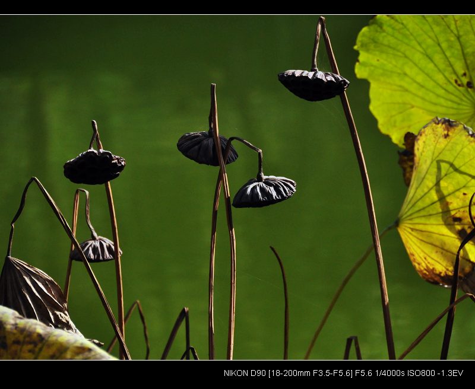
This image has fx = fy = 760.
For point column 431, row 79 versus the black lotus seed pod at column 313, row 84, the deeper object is point column 431, row 79.
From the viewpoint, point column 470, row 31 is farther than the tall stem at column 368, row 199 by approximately 0.28 m.
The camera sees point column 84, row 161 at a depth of 1.06 m.
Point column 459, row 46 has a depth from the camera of 1.46 m.
